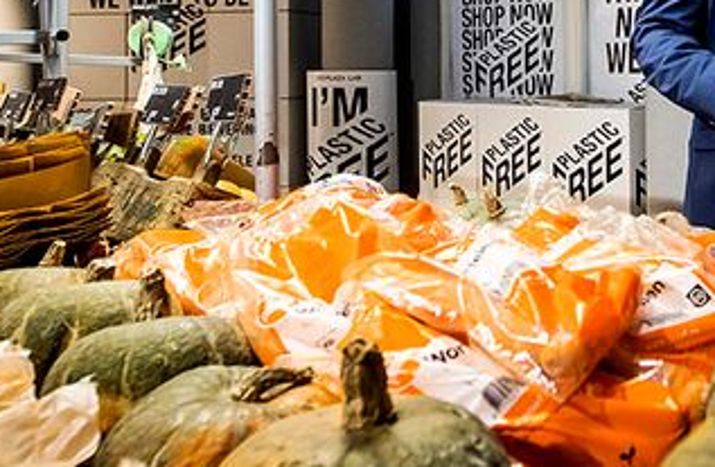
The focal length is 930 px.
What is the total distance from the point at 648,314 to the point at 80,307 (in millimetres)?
865

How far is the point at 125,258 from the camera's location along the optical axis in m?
1.81

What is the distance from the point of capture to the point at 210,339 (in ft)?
4.10

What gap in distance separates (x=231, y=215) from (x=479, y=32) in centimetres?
497

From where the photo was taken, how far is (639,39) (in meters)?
2.27

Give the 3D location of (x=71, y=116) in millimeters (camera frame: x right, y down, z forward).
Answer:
(-923, -392, 3146)

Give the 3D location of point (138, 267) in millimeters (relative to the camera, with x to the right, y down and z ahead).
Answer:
(-385, 54, 1747)

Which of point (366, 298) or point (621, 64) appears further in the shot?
point (621, 64)

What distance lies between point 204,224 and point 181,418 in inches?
39.3

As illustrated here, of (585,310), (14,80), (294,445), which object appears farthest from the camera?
(14,80)

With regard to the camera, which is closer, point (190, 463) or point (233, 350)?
point (190, 463)

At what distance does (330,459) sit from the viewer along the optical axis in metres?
0.79

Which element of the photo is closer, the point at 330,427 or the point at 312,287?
the point at 330,427

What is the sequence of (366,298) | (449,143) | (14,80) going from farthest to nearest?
(14,80)
(449,143)
(366,298)

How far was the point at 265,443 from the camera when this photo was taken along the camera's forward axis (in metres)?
0.85

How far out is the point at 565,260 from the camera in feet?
3.80

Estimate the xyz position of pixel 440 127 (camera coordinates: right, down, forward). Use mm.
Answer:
(510, -643, 5576)

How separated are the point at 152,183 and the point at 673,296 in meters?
1.62

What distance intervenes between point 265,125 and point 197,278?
2.80ft

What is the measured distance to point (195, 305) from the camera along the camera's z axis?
144 cm

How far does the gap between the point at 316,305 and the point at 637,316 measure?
17.3 inches

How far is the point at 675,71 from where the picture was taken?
2093 millimetres

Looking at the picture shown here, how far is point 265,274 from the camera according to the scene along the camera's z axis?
145 cm
